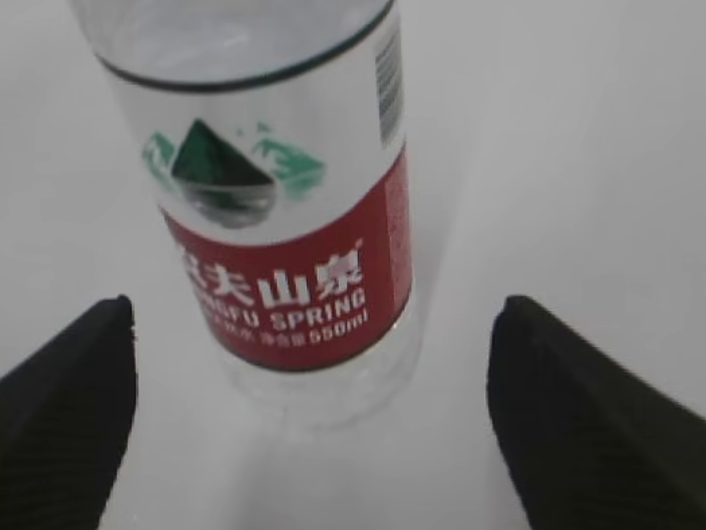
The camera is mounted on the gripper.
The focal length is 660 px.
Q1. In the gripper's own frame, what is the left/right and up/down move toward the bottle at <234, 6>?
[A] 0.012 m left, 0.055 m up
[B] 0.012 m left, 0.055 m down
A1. A

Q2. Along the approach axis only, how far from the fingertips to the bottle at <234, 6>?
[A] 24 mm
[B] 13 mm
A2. B

